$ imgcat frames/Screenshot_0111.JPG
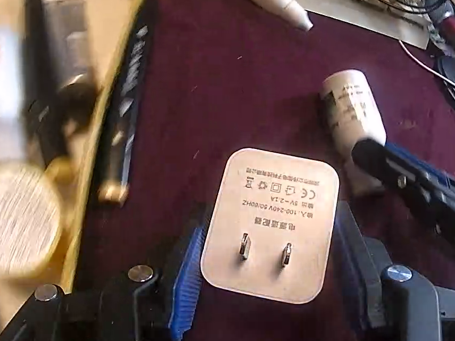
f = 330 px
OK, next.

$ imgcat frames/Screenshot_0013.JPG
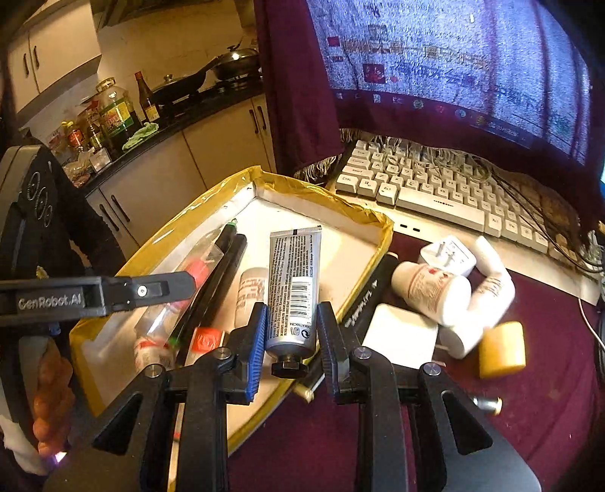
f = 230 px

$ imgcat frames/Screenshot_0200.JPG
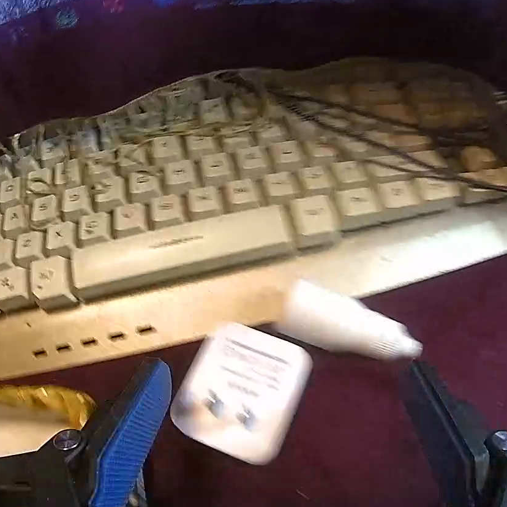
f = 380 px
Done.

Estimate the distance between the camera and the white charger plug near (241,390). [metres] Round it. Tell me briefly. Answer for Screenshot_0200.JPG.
Looks like 0.13 m.

